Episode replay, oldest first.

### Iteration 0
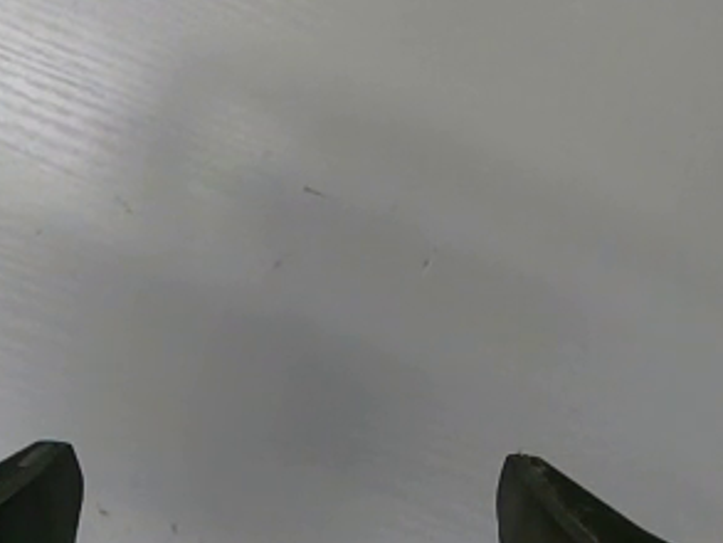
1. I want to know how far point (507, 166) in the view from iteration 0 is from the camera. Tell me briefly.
33.6 centimetres or so.
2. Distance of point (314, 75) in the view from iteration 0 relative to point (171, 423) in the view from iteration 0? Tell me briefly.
They're about 12.4 centimetres apart.

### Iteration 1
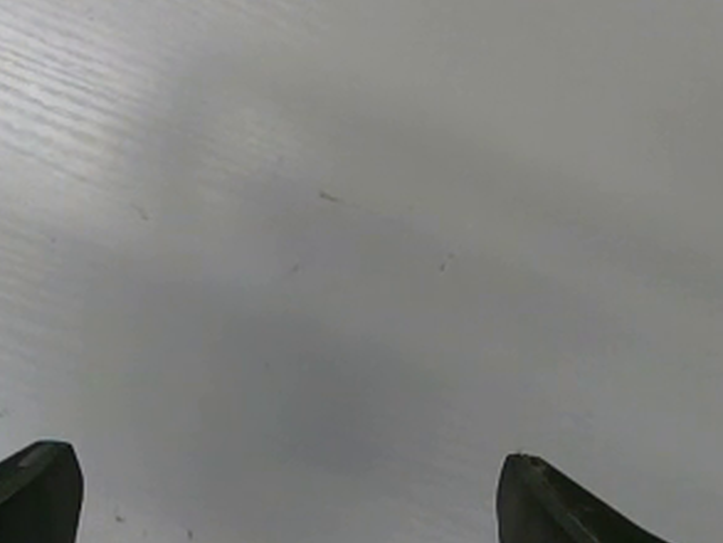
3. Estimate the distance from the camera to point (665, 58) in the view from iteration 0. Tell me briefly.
Maybe 34.2 centimetres.

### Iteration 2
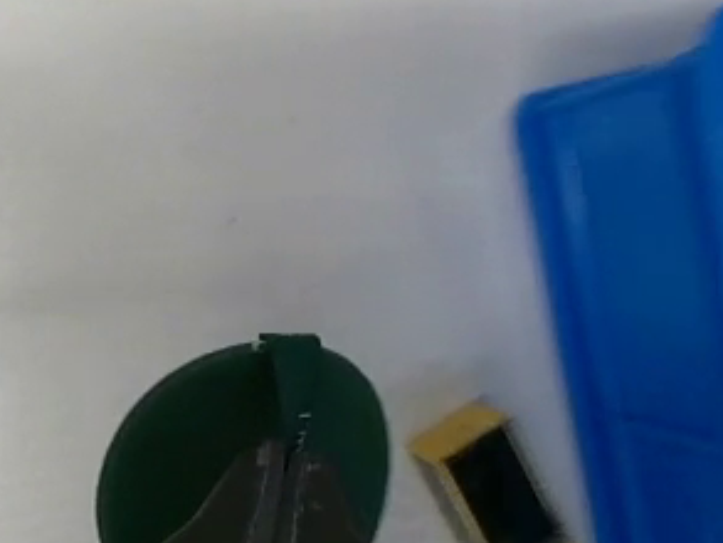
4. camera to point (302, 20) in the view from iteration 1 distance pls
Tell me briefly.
Maybe 31.4 centimetres.
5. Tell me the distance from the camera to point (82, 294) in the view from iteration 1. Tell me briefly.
It's 31.1 centimetres away.

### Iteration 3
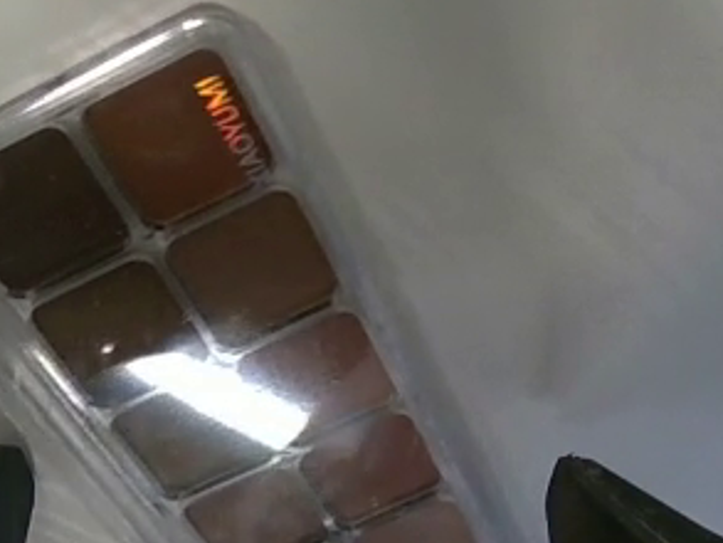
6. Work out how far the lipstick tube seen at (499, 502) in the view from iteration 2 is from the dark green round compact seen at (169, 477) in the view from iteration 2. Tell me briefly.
That's roughly 10.7 centimetres.
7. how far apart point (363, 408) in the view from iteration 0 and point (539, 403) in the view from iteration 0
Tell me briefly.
About 6.4 centimetres.
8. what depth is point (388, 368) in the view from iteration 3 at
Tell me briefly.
14.5 centimetres.
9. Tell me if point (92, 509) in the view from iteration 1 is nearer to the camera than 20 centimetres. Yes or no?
no
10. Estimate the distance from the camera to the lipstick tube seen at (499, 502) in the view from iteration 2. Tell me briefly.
Somewhere near 23.9 centimetres.
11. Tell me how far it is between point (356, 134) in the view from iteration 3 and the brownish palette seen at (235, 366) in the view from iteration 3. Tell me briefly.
Approximately 3.8 centimetres.
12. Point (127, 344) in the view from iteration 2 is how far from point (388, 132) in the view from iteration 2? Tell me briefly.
I'd say 8.4 centimetres.
